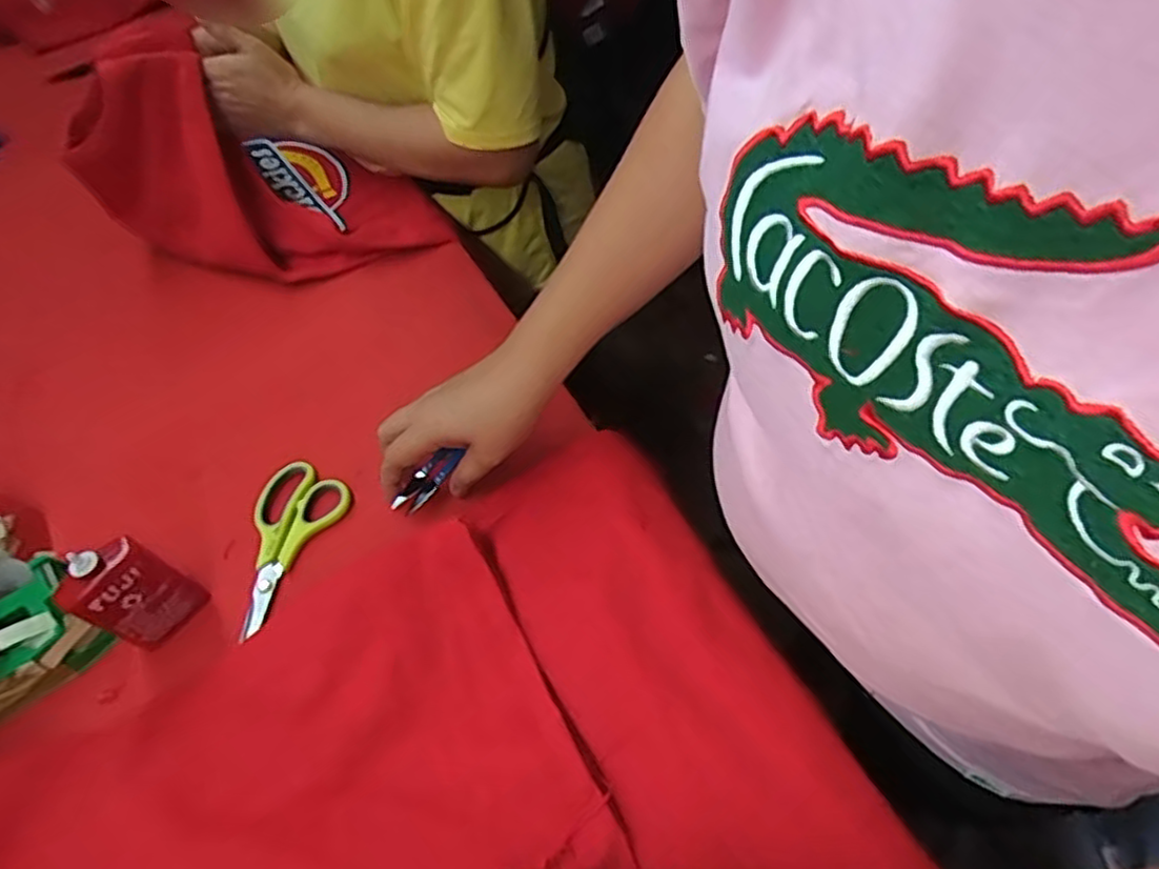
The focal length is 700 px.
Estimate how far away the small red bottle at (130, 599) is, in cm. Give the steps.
Edges: (67, 554), (194, 614)
Real size ≈ 9.9 cm
Apparent size = √((194 − 67)² + (614 − 554)²) = 140 px
Distance from the camera = focal length × real size / apparent size = 700 × 9.9 / 140 = 49.5 cm
